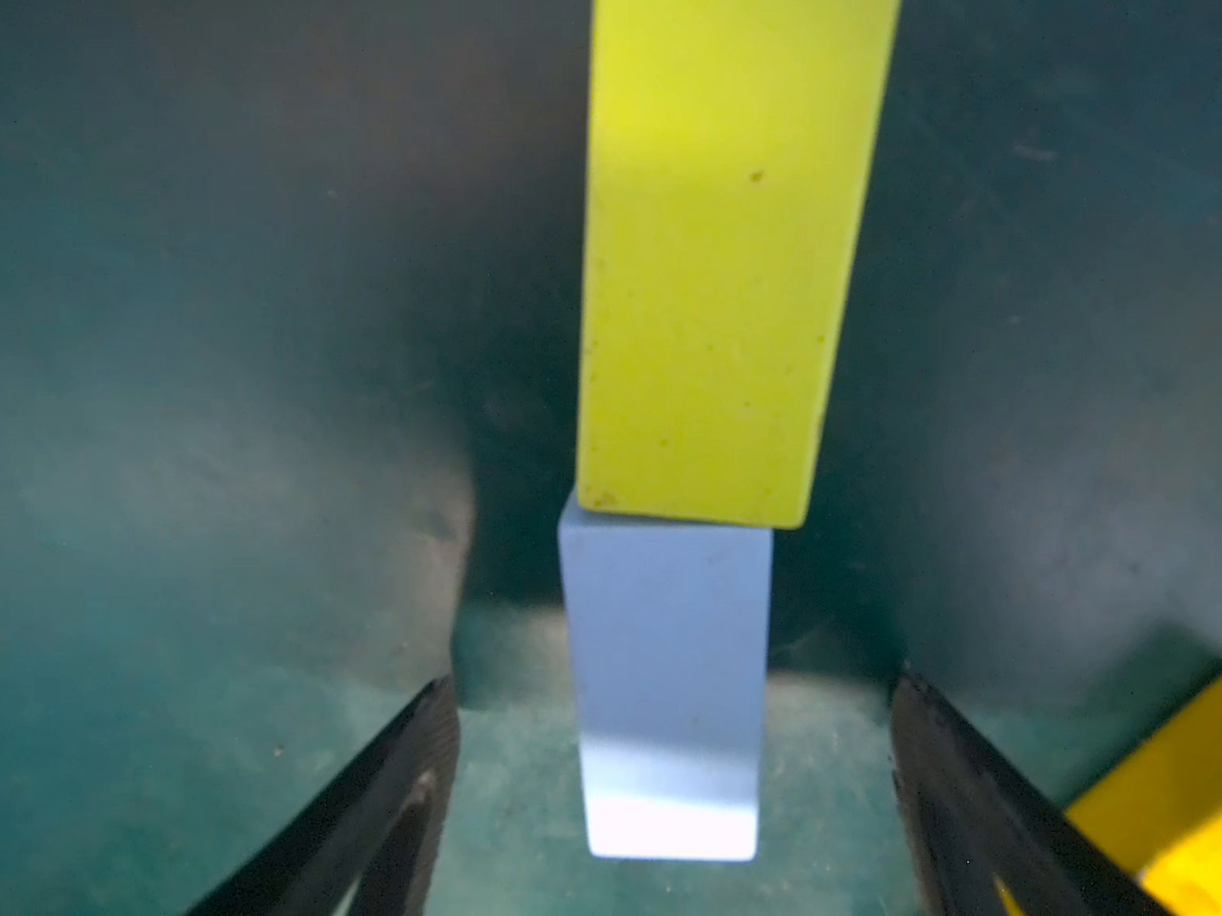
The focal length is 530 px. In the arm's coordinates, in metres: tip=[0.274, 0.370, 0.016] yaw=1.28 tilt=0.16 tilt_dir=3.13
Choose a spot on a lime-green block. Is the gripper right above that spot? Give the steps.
Lime-green block: at (715, 258)
Spot straight below the gripper: (664, 726)
Gap right in the image ≈ 0.006 m
Gap up in the image ≈ 0.076 m
Image right, in the arm's axes = (cos(yaw), sin(yaw)) = (cos(1.28), sin(1.28)) = (0.287, 0.958)
Image up, in the arm's axes = (-sin(yaw), cos(yaw)) = (-0.958, 0.287)
Move = gap right × image right + gap up × image up = 0.006 × (0.287, 0.958) + 0.076 × (-0.958, 0.287) = (-0.071, 0.028) m
New position = tip + move = (0.274, 0.370) + (-0.071, 0.028) = (0.203, 0.398) m
Distance to move = √((-0.071)² + 0.028²) = 0.076 m
Lined up (within 0.02 m)? 0.076 ≥ 0.02, so no
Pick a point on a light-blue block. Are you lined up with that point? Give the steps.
Light-blue block: at (668, 690)
Spot straight below the gripper: (664, 726)
Gap right in the image ≈ 0.001 m
Gap up in the image ≈ 0.019 m
Image right, in the arm's axes = (cos(yaw), sin(yaw)) = (cos(1.28), sin(1.28)) = (0.287, 0.958)
Image up, in the arm's axes = (-sin(yaw), cos(yaw)) = (-0.958, 0.287)
Move = gap right × image right + gap up × image up = 0.001 × (0.287, 0.958) + 0.019 × (-0.958, 0.287) = (-0.018, 0.006) m
New position = tip + move = (0.274, 0.370) + (-0.018, 0.006) = (0.256, 0.376) m
Distance to move = √((-0.018)² + 0.006²) = 0.019 m
Lined up (within 0.02 m)? 0.019 < 0.02, so yes
